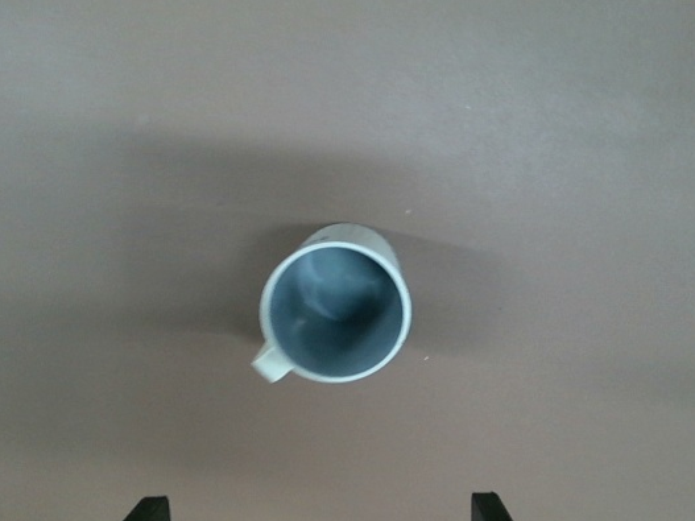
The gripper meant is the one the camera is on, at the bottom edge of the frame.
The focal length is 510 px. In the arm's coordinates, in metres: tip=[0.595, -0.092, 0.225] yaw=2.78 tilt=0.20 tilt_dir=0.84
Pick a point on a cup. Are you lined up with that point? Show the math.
Cup: pixel (334, 304)
Where the gripper would land: (361, 305)
Offset right in the picture ≈ -0.020 m
Offset up in the picture ≈ 0.001 m
Picture right, in the arm's axes = (cos(yaw), sin(yaw)) = (cos(2.78), sin(2.78)) = (-0.935, 0.354)
Picture up, in the arm's axes = (-sin(yaw), cos(yaw)) = (-0.354, -0.935)
Move = offset right × picture right + offset up × picture up = -0.020 × (-0.935, 0.354) + 0.001 × (-0.354, -0.935) = (0.018, -0.008) m
Goal = tip + move = (0.595, -0.092) + (0.018, -0.008) = (0.613, -0.100) m
Distance to move = √(0.018² + (-0.008)²) = 0.01970 m
Lined up (within 0.02 m)? 0.01970 < 0.02, so yes
